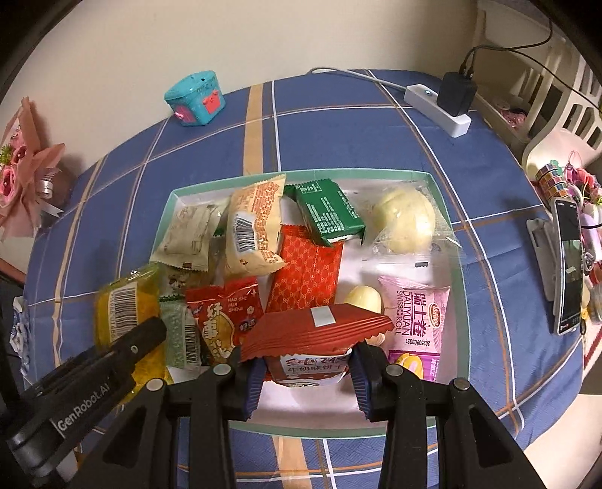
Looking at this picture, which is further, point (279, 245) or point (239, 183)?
point (239, 183)

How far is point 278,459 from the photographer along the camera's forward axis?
0.151 m

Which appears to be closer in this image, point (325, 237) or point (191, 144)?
point (325, 237)

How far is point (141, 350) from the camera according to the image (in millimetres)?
108

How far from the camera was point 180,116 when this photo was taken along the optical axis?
30.3cm

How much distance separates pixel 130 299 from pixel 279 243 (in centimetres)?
13.4

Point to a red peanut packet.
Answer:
(222, 320)

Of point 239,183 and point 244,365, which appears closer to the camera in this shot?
point 244,365

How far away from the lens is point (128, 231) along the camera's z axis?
26.0 cm

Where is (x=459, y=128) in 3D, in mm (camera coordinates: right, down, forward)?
(231, -203, 242)

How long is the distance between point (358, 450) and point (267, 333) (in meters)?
0.156

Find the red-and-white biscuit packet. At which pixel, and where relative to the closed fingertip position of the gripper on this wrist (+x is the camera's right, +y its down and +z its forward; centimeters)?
(312, 354), offset (0.2, -0.2, -4.5)

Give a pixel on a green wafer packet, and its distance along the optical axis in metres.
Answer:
[327,214], 0.184 metres

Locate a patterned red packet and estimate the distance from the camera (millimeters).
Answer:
(307, 267), 196 millimeters

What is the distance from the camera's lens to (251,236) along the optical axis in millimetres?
184

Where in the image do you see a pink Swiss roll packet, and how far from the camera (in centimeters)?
[418,327], 14.6 centimeters

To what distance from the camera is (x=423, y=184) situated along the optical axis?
208mm

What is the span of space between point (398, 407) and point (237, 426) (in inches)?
5.78

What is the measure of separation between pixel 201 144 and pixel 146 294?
0.868ft

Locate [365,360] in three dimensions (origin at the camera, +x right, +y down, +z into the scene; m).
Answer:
(0.023, 0.037, 0.082)

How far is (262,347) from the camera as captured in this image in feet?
0.263

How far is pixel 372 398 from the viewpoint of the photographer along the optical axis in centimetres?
6.5

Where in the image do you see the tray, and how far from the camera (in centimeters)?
[457, 272], 16.7 centimeters
